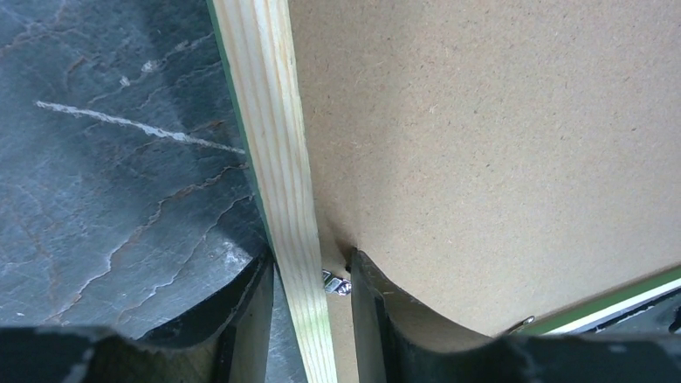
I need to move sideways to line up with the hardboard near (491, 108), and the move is 6.6 centimetres to the right.
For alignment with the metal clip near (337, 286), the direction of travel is right.
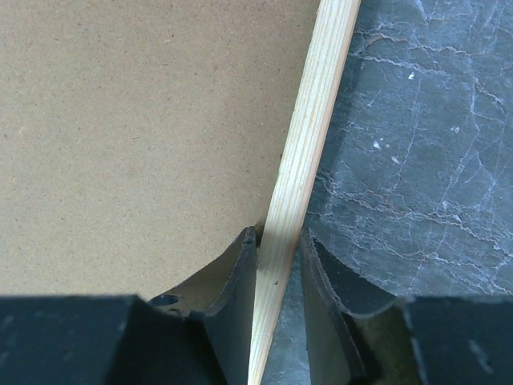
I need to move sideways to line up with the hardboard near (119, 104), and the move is 7.1 centimetres to the left.
